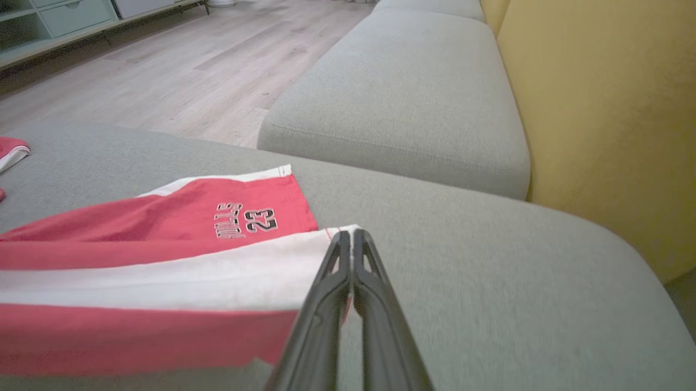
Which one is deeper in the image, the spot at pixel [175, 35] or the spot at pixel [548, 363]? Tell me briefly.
the spot at pixel [175, 35]

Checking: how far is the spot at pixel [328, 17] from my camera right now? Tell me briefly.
Approximately 238.8 cm.

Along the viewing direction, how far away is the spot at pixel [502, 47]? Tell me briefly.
Around 100.5 cm.

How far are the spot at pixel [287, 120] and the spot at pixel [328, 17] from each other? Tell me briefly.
Just about 244.7 cm.

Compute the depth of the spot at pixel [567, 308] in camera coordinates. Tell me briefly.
About 25.7 cm from the camera.

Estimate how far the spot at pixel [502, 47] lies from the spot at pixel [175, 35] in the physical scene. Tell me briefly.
Looks like 227.5 cm.

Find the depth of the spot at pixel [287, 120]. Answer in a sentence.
It's 54.6 cm away.

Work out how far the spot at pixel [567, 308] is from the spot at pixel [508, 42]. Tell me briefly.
Looks like 105.6 cm.

